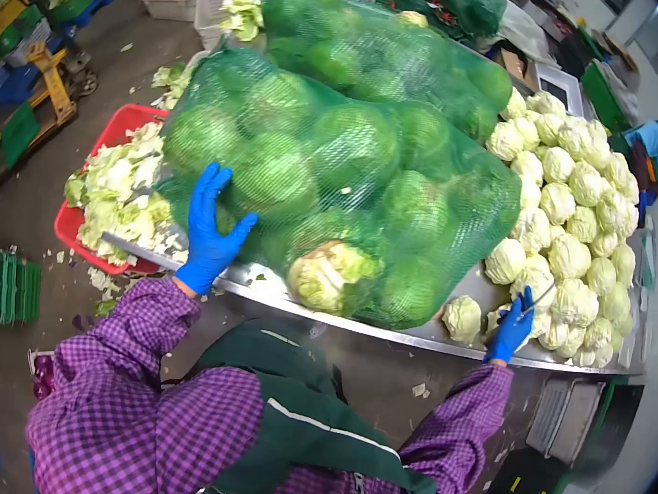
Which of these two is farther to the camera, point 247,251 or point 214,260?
point 247,251

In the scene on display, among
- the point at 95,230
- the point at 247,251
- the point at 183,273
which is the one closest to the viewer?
the point at 183,273

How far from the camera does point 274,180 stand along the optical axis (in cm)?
38.3

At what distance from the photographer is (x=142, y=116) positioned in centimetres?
86.9

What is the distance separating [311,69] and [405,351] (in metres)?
1.363

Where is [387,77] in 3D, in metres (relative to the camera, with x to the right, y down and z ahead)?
(0.153, -0.399, 0.586)

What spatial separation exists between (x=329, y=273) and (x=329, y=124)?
22.1 centimetres

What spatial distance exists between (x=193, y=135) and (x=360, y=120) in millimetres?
255

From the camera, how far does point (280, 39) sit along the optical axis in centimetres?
58.9

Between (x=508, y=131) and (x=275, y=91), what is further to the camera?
(x=508, y=131)

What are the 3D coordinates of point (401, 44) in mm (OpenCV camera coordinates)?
(198, -490, 558)

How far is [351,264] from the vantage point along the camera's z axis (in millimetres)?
376

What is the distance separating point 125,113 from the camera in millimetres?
792

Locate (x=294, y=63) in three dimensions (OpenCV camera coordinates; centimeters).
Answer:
(-7.2, -45.9, 60.5)

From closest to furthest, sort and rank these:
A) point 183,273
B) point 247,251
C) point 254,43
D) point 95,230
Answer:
point 183,273 → point 247,251 → point 95,230 → point 254,43

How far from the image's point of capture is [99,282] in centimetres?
116.4

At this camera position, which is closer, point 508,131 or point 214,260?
point 214,260

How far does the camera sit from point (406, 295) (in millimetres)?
439

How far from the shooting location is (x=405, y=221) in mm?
422

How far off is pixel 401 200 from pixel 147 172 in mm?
602

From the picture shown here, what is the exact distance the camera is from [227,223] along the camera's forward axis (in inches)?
18.60

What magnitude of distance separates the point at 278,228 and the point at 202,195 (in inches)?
6.92

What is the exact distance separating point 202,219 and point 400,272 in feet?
1.018
